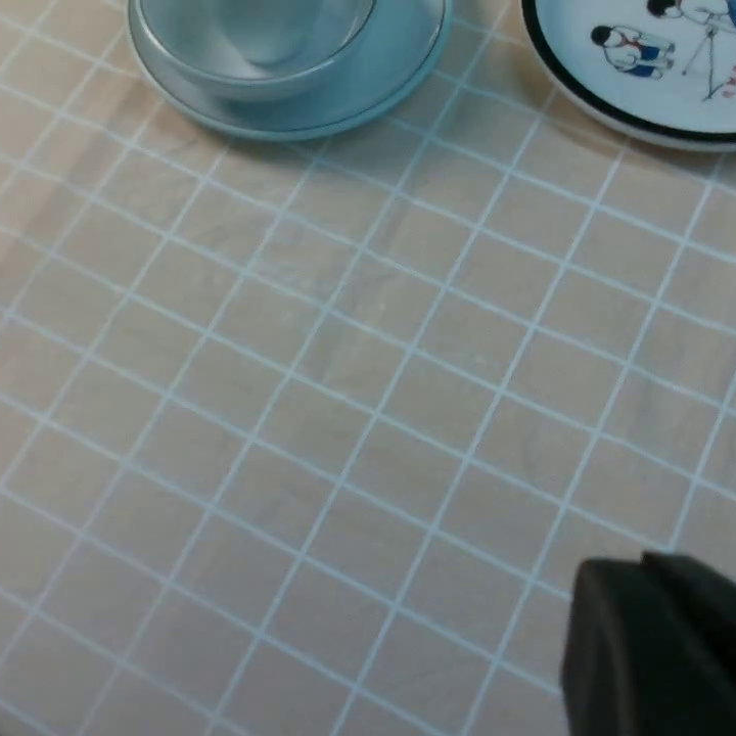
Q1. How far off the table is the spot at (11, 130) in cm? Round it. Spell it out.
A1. Zero centimetres.

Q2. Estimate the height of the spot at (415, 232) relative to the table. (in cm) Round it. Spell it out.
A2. Zero centimetres.

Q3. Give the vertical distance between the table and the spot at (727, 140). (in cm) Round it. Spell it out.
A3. Two centimetres.

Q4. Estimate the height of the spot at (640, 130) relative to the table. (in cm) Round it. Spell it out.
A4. Two centimetres.

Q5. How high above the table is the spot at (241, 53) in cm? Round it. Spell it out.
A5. Three centimetres.

